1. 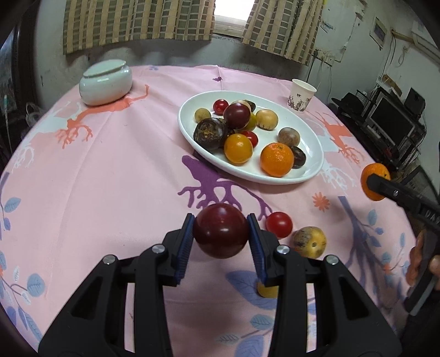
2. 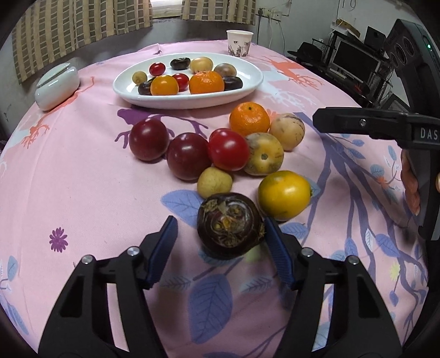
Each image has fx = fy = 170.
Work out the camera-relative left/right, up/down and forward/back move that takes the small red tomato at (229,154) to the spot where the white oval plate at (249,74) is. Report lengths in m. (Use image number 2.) 0.048 right; 0.171 up; 0.151 forward
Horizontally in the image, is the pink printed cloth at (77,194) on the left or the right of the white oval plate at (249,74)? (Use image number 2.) left
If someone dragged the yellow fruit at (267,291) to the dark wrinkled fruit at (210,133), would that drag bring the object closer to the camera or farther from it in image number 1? farther
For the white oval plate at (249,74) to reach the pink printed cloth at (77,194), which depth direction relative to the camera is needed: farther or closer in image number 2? closer
